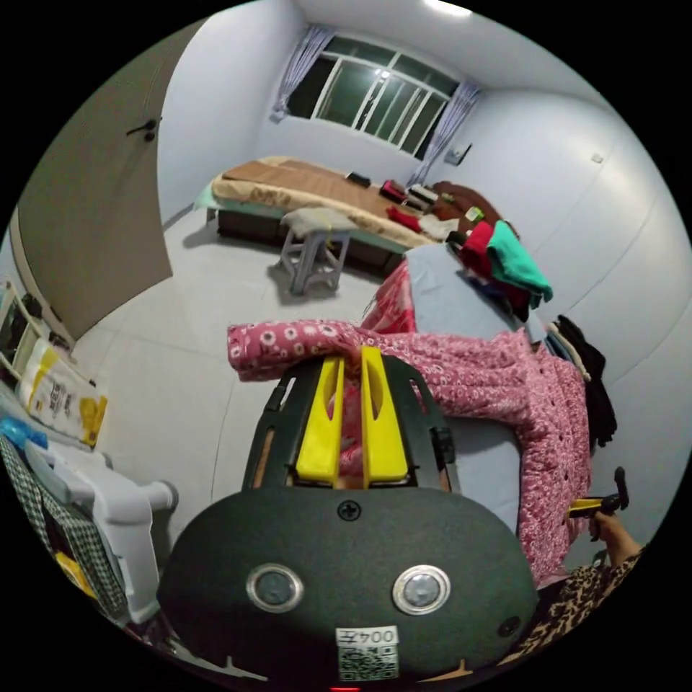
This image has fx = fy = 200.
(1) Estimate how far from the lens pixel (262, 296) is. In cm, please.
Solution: 144.2 cm
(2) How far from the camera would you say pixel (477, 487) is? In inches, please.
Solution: 10.6 in
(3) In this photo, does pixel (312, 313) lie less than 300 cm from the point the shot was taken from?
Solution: yes
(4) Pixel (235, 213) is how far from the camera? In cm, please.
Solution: 137.1 cm
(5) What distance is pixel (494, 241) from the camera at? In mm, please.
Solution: 593 mm
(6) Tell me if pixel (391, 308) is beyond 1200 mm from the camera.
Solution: no
